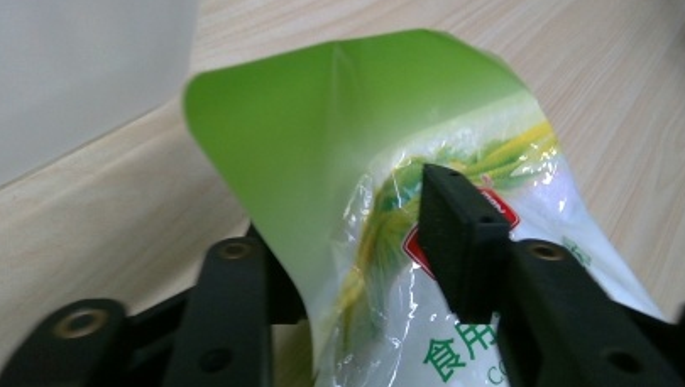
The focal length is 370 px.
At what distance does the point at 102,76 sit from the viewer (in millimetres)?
94

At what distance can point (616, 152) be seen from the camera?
22.1 centimetres

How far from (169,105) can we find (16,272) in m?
0.070

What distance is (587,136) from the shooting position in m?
0.216

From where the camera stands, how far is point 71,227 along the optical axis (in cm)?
11.1

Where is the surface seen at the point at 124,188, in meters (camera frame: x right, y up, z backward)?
(-0.072, 0.002, -0.120)

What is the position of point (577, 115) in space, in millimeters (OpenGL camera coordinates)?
(141, 47, -219)

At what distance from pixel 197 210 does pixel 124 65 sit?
1.98 inches

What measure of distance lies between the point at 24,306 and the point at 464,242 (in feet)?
0.390

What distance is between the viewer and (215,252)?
0.246ft

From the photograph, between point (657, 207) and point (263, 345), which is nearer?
point (263, 345)

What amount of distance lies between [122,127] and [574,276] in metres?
0.138

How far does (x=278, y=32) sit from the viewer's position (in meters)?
0.162

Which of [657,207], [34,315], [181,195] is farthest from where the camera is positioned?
[657,207]

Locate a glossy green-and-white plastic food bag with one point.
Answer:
[406, 310]

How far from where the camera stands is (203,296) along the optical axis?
6.2cm

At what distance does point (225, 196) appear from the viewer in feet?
0.429

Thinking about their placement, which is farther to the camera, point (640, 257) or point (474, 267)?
point (640, 257)
